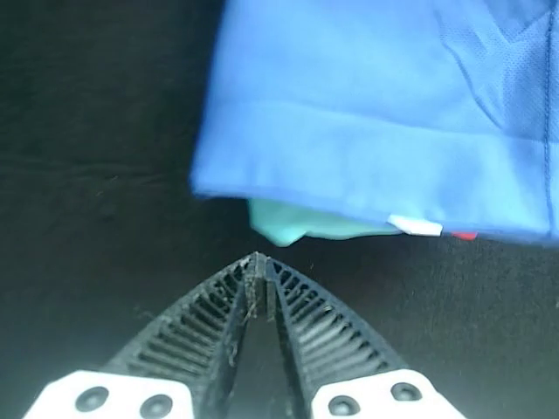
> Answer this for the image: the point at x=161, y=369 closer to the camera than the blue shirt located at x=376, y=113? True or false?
true
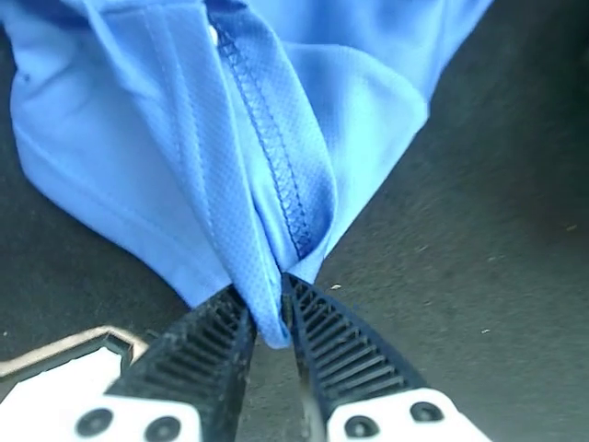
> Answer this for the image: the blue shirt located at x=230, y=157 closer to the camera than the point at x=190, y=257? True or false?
true
